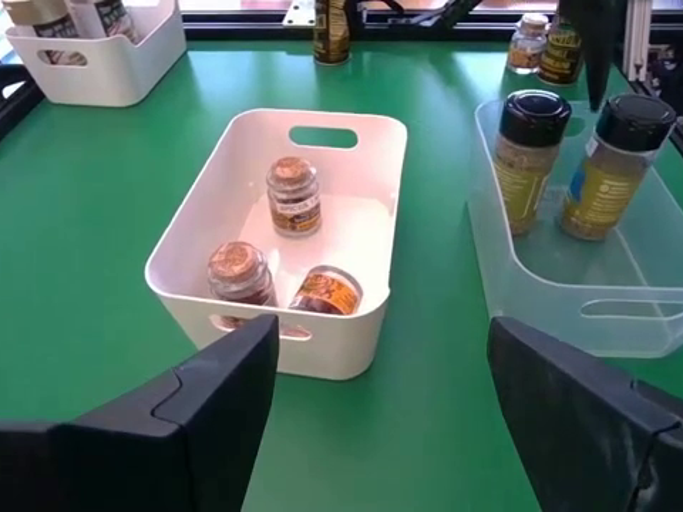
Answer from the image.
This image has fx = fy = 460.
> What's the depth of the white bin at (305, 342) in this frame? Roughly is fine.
26 cm
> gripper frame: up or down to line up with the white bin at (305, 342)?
Down
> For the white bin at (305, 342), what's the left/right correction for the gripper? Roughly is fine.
Left: 3 cm
